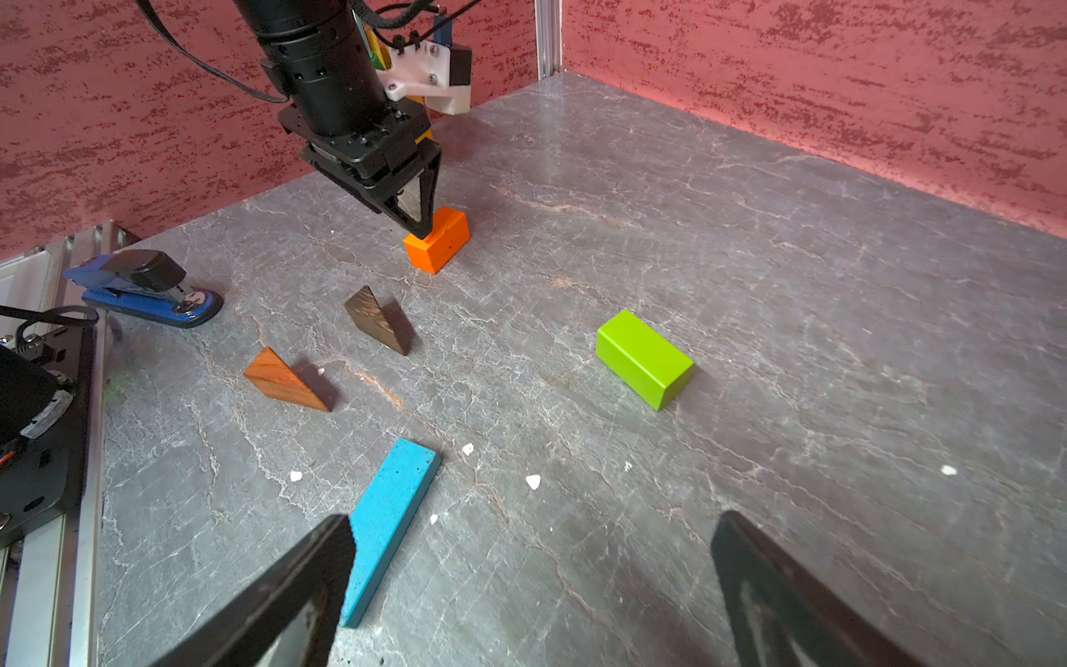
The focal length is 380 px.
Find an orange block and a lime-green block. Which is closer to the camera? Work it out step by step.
Orange block: pixel (431, 251), depth ≈ 35.0 cm
Lime-green block: pixel (635, 351), depth ≈ 25.2 cm
Compare the depths: 25.2 < 35.0
Answer: lime-green block
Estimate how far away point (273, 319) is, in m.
0.346
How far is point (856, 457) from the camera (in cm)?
22.6
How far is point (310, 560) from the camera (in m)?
0.077
